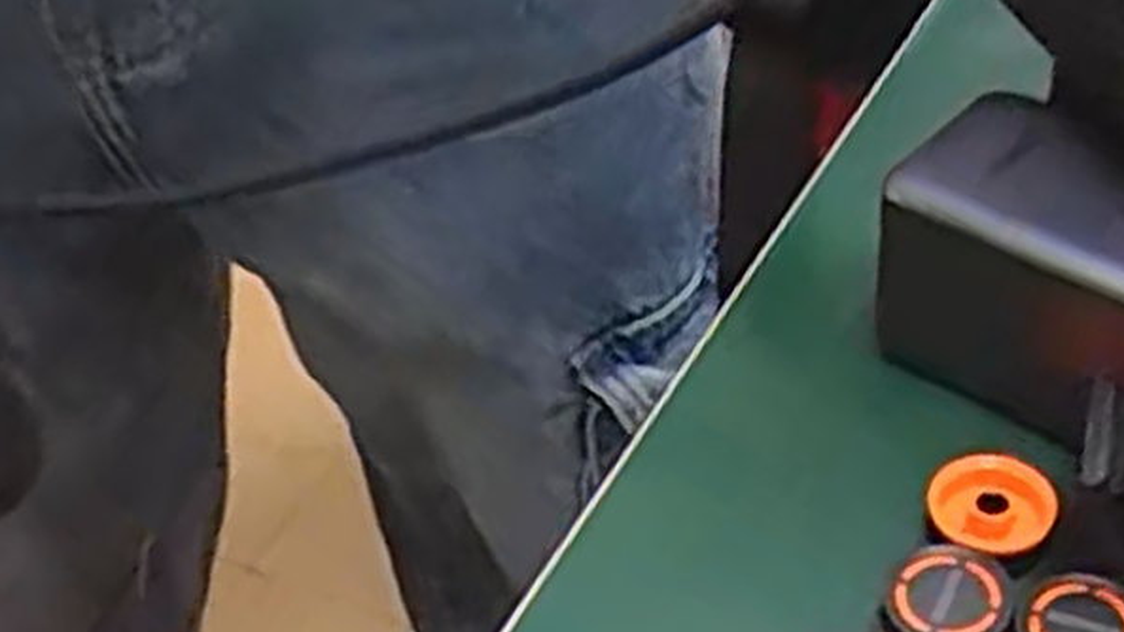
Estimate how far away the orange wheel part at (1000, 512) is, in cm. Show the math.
Endpoints: (923, 505), (1060, 505)
Physical size ≈ 2.8 cm
Apparent size = 1060 - 923 = 137 px
Focal length ≈ 1510 px
Distance = focal length * physical size / apparent size = 1510 * 2.8 / 137 = 30.9 cm
